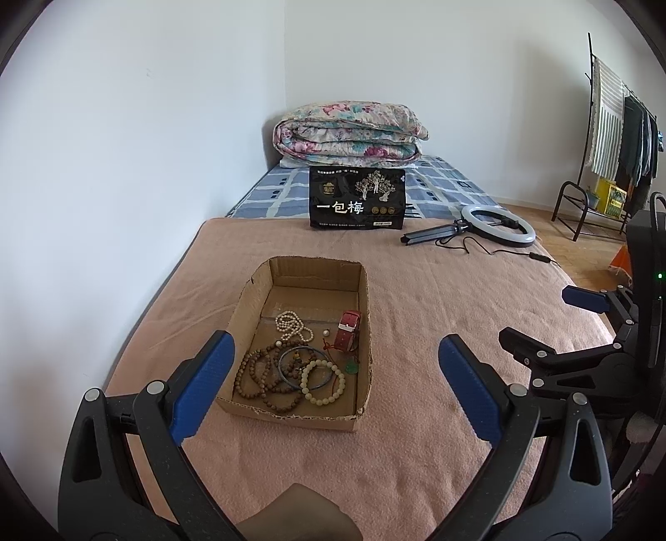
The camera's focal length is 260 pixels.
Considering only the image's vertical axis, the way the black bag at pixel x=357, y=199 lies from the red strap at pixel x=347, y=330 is up.
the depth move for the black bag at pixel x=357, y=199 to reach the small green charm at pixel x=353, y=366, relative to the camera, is closer
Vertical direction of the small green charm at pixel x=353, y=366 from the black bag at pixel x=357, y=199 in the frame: down
